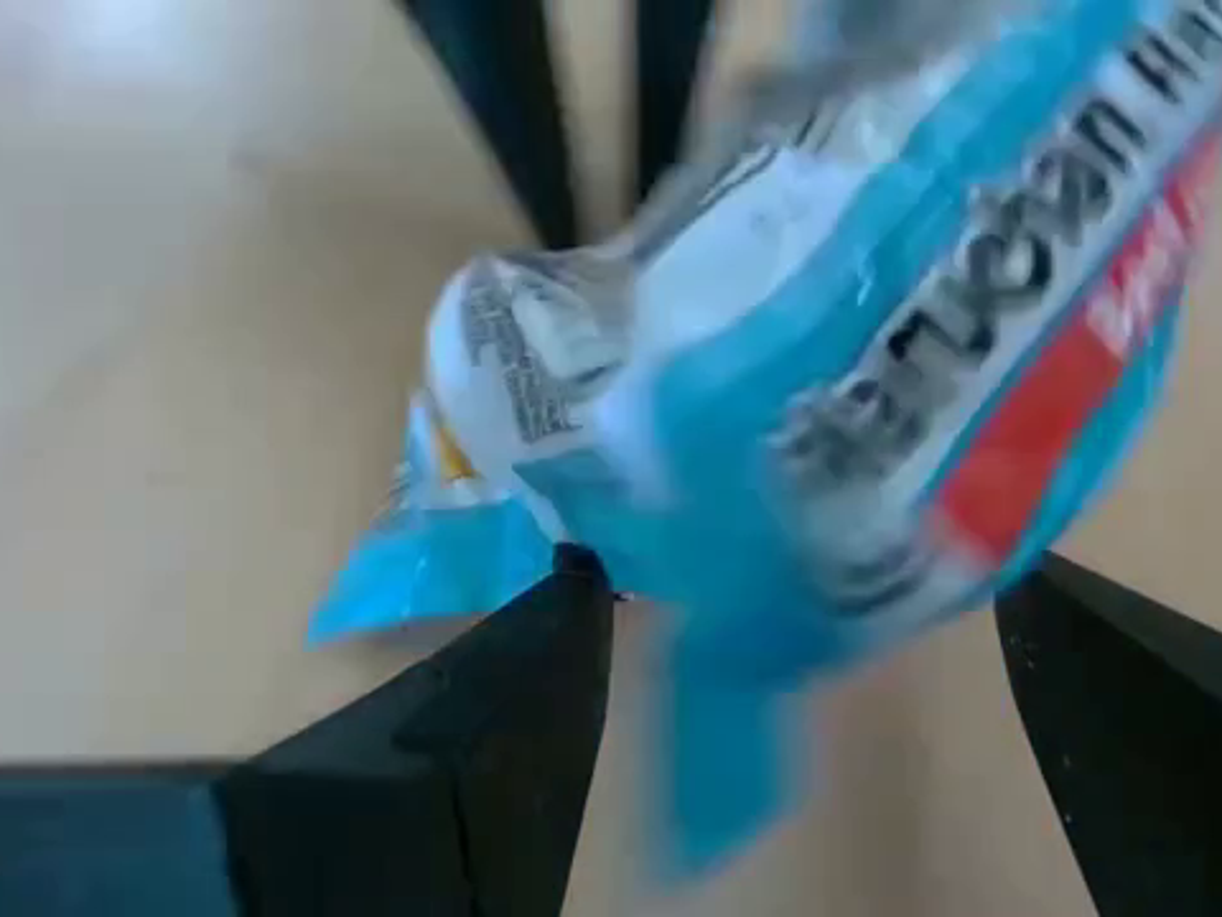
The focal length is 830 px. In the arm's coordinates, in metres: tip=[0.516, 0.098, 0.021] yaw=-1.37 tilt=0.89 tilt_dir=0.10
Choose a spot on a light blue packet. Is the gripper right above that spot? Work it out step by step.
Light blue packet: pixel (922, 357)
Spot straight below the gripper: (794, 598)
Error right in the picture ≈ 0.004 m
Error up in the picture ≈ 0.009 m
Picture right, in the arm's axes = (cos(yaw), sin(yaw)) = (cos(-1.37), sin(-1.37)) = (0.199, -0.980)
Picture up, in the arm's axes = (-sin(yaw), cos(yaw)) = (0.980, 0.199)
Move = error right × picture right + error up × picture up = 0.004 × (0.199, -0.980) + 0.009 × (0.980, 0.199) = (0.010, -0.002) m
New position = tip + move = (0.516, 0.098) + (0.010, -0.002) = (0.526, 0.096) m
Distance to move = √(0.010² + (-0.002)²) = 0.010 m
Lined up (within 0.02 m)? 0.010 < 0.02, so yes
